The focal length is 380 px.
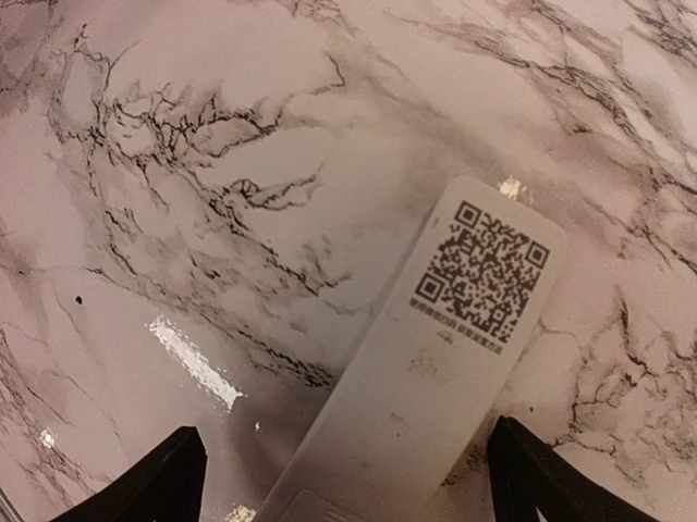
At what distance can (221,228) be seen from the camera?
0.115m

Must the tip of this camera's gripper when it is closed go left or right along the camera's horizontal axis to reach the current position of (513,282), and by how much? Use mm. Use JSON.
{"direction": "right", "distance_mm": 38}

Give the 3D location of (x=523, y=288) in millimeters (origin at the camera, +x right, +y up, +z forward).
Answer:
(43, -7, 81)

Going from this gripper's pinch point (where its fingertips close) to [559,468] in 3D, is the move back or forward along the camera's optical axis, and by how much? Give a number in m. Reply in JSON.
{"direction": "back", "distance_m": 0.030}

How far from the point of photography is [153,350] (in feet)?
0.370

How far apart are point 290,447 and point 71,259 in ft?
0.358

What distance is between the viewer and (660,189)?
0.098 metres

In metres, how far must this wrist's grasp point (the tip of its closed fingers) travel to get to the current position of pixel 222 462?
0.044

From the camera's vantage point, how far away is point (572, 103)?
106 mm

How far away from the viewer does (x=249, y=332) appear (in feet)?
0.359

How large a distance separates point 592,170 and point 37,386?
0.753 feet

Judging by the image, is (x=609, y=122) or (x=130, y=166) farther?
(x=130, y=166)

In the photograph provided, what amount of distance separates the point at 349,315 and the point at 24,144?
0.596ft

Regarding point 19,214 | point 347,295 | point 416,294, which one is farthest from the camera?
point 19,214

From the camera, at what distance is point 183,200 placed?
0.389 ft

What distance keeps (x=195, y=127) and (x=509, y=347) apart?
12.1 cm

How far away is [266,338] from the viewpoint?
109 mm

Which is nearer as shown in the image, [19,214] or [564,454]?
[564,454]

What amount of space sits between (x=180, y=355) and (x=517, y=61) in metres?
0.153

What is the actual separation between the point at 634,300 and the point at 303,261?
108 mm

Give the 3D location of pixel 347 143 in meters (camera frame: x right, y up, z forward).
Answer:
(0.003, 0.036, 0.114)

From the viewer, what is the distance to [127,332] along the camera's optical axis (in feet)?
0.377

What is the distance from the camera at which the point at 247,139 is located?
11.8 cm

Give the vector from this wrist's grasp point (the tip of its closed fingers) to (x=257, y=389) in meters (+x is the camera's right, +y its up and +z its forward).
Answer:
(-0.027, 0.012, 0.013)

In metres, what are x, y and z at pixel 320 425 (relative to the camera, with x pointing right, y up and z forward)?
(-0.005, -0.040, 0.084)

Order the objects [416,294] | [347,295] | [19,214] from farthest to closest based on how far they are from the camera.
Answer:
[19,214] → [347,295] → [416,294]

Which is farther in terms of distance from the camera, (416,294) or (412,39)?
(412,39)
